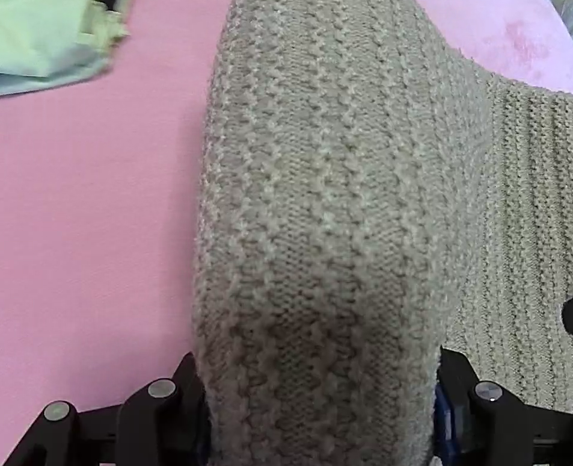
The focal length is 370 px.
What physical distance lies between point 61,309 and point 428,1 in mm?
499

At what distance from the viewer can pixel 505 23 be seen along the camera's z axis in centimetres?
41.4

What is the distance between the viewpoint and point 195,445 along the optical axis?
67 mm

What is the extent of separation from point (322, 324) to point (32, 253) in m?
0.22

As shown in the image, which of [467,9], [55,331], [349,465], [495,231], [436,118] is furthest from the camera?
[467,9]

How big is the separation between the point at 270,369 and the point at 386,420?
2.8cm

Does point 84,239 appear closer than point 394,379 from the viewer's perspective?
No

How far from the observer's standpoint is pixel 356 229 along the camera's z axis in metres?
0.07

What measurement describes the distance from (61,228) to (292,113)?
7.95 inches

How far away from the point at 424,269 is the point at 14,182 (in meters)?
0.26

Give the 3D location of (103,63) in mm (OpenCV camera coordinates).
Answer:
(-146, -130, 243)

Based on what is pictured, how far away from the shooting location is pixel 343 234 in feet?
0.24

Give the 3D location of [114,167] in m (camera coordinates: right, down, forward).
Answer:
(-0.118, -0.044, 0.231)

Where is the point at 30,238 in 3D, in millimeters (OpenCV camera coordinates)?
(-172, 4, 204)

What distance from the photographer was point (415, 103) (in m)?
0.09

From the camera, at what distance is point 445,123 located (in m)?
0.09

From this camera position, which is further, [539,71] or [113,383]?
[539,71]

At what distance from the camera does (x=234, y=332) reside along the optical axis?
0.07 meters

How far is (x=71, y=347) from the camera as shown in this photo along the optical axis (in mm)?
196

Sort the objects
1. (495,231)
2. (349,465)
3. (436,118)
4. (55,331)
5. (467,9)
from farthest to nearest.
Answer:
(467,9)
(55,331)
(495,231)
(436,118)
(349,465)

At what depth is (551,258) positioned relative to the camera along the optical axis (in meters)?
0.14

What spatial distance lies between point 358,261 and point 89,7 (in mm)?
322
